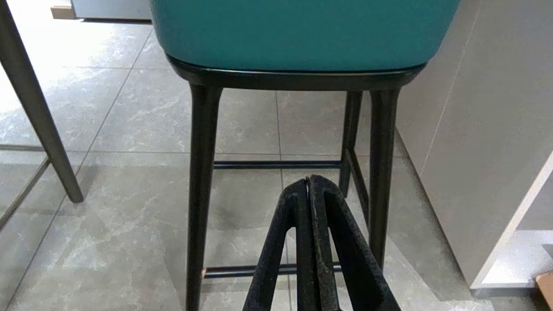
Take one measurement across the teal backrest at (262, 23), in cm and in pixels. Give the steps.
True span ~ 35.8 cm
Edges: (154, 23), (449, 23)
Apparent span = 449 - 154 = 295 px
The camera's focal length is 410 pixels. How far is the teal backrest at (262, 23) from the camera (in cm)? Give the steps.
Depth = focal length * true span / apparent span = 410 * 35.8 / 295 = 49.8 cm
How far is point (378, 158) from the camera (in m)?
0.681
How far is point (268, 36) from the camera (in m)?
0.476
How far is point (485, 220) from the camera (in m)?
0.791
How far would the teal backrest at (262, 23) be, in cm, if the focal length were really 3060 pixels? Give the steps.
Depth = focal length * true span / apparent span = 3060 * 35.8 / 295 = 371.3 cm
